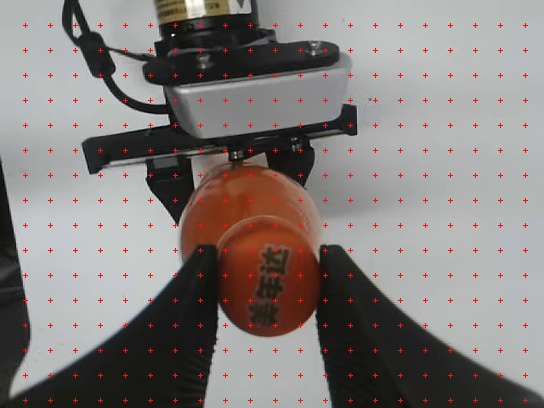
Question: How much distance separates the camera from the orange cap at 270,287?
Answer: 0.107 m.

